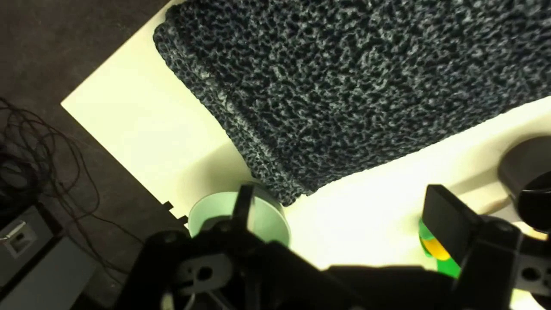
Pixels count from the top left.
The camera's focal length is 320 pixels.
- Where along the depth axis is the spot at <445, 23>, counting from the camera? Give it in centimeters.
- Looks like 34.2 centimeters.
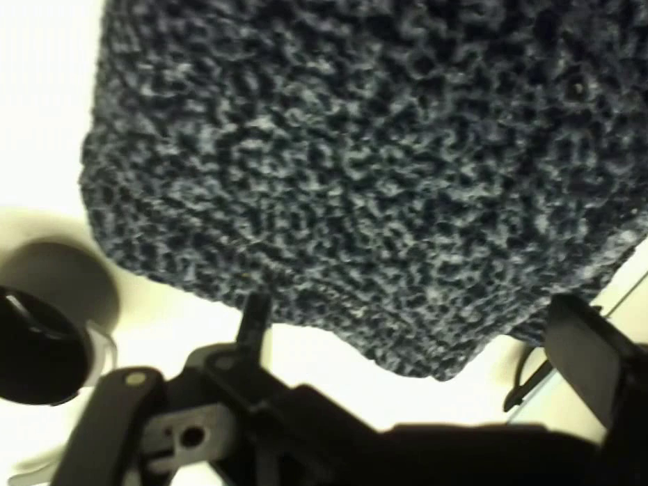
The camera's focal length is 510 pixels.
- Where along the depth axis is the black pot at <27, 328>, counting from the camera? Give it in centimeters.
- Looks like 41.9 centimeters.
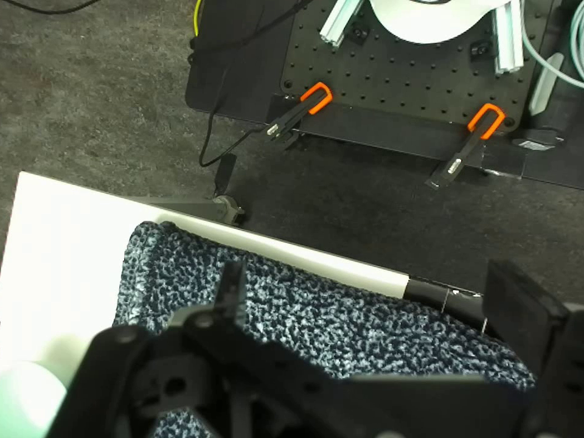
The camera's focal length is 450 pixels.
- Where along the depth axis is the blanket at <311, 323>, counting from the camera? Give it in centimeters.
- Looks like 55.0 centimeters.
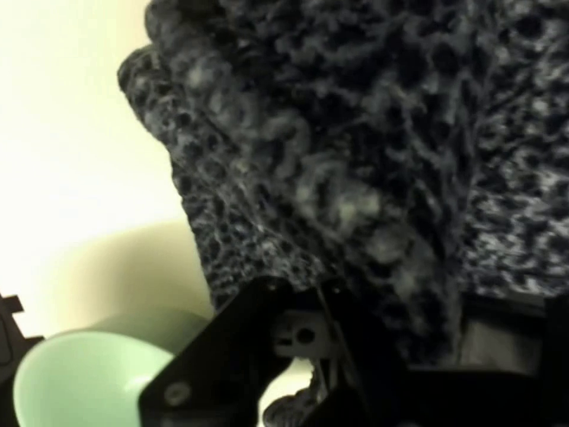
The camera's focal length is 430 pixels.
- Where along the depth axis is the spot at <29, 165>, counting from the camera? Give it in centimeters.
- Looks like 33.3 centimeters.
